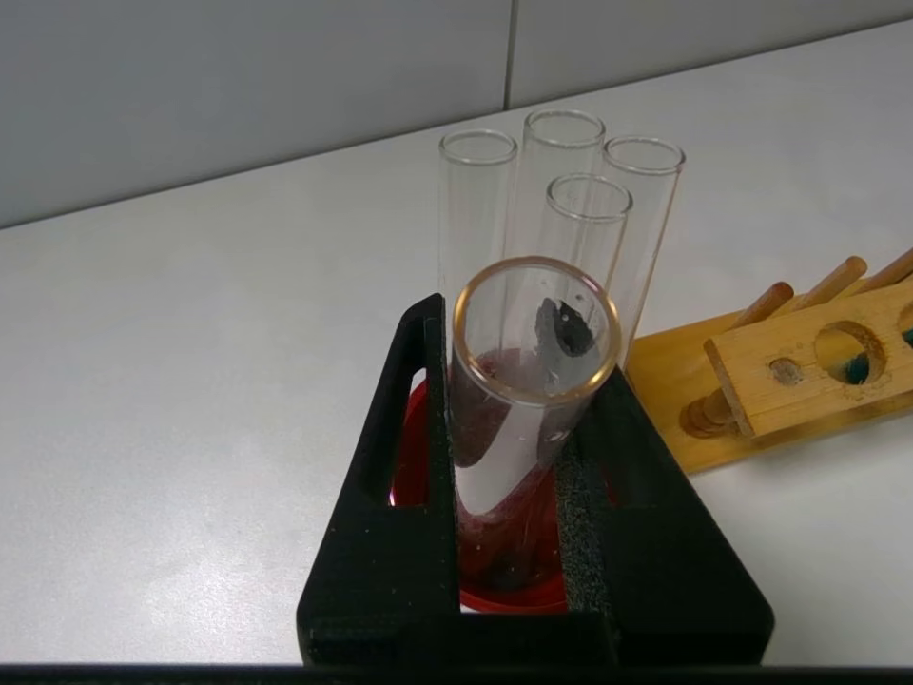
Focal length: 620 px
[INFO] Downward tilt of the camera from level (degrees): 68
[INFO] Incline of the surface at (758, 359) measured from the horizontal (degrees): 3
